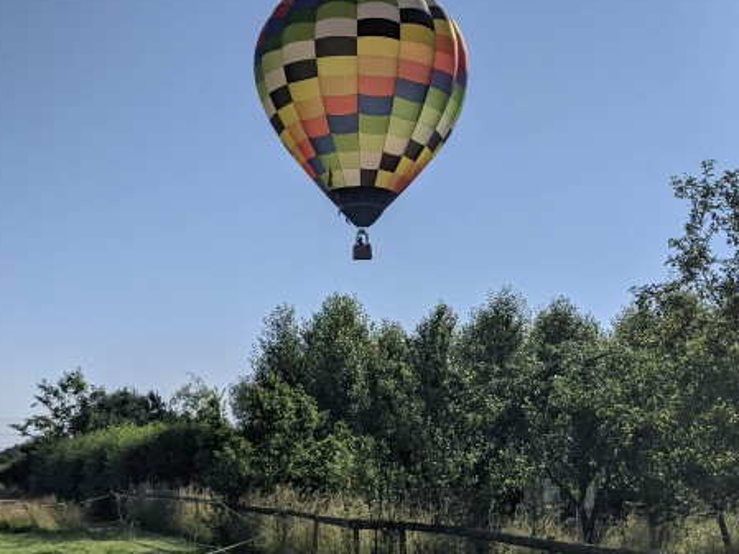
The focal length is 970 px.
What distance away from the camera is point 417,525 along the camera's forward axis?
1368 cm

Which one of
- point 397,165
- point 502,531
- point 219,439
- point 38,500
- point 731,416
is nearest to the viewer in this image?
point 731,416

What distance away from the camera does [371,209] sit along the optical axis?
62.6 feet

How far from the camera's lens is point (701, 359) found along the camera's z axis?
10299 mm

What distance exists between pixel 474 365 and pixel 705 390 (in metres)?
7.03

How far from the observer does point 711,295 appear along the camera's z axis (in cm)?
1095

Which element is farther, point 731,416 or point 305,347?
point 305,347

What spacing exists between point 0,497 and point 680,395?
44.2 metres

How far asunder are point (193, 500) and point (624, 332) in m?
14.3

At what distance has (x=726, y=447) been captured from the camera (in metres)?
10.1

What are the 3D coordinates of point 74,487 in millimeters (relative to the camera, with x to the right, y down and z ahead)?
(-12788, 9202, 43201)

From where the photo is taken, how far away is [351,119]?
60.0 feet

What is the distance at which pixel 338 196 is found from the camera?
62.8 feet

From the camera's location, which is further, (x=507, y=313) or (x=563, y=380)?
(x=507, y=313)

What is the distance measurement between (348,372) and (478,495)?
26.4 metres

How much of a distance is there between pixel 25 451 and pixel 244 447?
33.3 m

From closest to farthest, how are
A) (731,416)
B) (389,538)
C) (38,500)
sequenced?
(731,416) → (389,538) → (38,500)

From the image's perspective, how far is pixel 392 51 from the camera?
18.1m

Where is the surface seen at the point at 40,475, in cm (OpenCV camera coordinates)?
(-1602, 976, 4860)

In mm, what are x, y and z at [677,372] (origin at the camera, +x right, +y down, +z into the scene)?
(3502, 1085, 10767)

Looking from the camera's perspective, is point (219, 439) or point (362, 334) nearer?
point (219, 439)

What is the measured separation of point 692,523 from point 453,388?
4795 millimetres

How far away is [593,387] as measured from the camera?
15.4 meters
